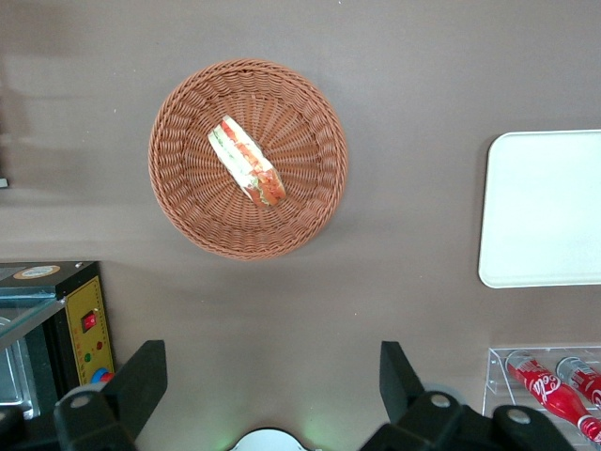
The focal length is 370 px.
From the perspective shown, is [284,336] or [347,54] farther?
[284,336]

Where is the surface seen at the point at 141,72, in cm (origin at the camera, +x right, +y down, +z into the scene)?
(-25.1, -24.4, 56.1)

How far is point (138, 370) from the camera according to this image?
0.12 m

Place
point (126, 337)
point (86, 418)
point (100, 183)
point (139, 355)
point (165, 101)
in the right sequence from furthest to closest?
point (126, 337)
point (100, 183)
point (165, 101)
point (139, 355)
point (86, 418)

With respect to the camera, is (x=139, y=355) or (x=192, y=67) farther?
(x=192, y=67)

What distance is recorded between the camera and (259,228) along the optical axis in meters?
0.60

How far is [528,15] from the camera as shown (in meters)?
0.55

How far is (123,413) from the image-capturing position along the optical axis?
0.11 metres

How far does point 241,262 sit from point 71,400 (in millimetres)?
530

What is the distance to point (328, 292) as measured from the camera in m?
0.65

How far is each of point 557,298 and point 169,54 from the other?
778 mm

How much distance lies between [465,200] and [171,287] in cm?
52.9

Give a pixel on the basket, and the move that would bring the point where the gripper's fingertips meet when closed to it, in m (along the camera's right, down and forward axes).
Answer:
(188, 103), offset (-0.159, -0.241, 0.379)

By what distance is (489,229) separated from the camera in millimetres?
623

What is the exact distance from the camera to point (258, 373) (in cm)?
68.1

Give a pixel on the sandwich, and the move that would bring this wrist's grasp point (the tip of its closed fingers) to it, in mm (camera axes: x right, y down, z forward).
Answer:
[246,174], offset (-70, -133, 362)

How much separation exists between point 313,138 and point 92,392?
0.51 m

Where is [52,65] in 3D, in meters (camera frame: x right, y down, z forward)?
(-0.387, -0.254, 0.558)

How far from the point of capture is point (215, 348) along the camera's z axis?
669 mm
